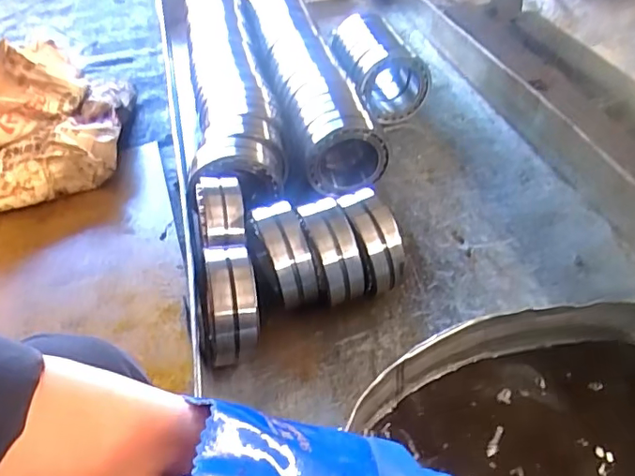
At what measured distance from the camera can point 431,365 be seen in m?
0.515

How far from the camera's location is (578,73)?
4.237ft

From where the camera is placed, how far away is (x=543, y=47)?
1368 millimetres

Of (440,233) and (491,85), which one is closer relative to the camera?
(440,233)

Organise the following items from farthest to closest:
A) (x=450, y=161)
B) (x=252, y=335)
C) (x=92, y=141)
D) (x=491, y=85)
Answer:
(x=92, y=141) → (x=491, y=85) → (x=450, y=161) → (x=252, y=335)

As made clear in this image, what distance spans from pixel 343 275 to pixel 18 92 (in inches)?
41.89

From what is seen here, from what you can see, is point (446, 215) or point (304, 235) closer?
point (304, 235)

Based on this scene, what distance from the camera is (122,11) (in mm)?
2277

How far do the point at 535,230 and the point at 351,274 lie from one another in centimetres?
35.2

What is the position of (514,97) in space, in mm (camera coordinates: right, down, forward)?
(402, -286, 1067)

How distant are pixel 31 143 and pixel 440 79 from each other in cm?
99.9

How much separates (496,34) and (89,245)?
1156 mm

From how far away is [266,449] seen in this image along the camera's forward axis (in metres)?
0.294

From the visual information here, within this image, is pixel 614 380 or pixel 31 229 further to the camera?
pixel 31 229

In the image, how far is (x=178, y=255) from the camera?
3.613 ft

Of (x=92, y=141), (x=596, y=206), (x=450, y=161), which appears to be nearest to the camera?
(x=596, y=206)

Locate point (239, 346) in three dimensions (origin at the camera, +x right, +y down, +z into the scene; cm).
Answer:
(-10.2, 14.3, 70.6)

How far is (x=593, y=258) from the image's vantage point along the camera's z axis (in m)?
0.834

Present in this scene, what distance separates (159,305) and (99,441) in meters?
0.744

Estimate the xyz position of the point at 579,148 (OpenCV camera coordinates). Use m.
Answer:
(0.468, -0.160, 0.929)

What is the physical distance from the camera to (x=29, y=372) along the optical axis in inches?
12.08

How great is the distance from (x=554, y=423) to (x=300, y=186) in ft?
2.121

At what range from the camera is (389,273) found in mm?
776
